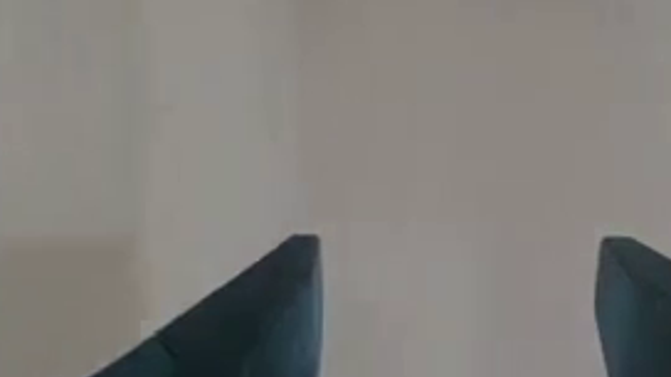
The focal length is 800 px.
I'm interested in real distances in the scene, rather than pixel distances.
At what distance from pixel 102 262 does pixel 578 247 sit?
0.142 m

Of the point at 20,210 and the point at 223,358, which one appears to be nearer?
the point at 223,358

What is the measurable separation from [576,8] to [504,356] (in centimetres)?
11.4

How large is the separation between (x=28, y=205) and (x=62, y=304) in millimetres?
29

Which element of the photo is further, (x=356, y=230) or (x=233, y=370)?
(x=356, y=230)

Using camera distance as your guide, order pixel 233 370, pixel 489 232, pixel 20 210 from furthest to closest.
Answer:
pixel 489 232
pixel 20 210
pixel 233 370

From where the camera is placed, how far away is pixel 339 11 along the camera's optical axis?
0.808ft

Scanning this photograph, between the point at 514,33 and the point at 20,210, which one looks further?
the point at 514,33

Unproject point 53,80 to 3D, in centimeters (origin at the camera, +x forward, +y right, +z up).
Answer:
(23.1, -8.0, 3.1)

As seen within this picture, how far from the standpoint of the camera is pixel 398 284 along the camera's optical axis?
9.43 inches

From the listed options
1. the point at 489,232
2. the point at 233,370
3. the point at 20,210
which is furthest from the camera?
the point at 489,232

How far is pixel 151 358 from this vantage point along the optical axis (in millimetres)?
69

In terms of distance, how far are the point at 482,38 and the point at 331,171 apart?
0.214 feet

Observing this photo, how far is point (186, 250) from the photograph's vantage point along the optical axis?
0.758 ft

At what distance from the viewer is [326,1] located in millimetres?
246

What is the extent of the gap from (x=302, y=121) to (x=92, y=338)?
8.4 centimetres

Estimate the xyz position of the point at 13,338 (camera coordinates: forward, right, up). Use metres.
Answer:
(0.222, -0.086, -0.040)

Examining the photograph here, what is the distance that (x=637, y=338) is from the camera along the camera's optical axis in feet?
0.293

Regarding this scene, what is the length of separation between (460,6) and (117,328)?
141 mm

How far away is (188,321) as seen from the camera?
7.7cm

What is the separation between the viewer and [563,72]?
10.06 inches

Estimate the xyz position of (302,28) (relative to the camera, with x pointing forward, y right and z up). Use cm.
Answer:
(24.4, -1.0, 4.9)

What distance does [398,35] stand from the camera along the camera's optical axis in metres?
0.248
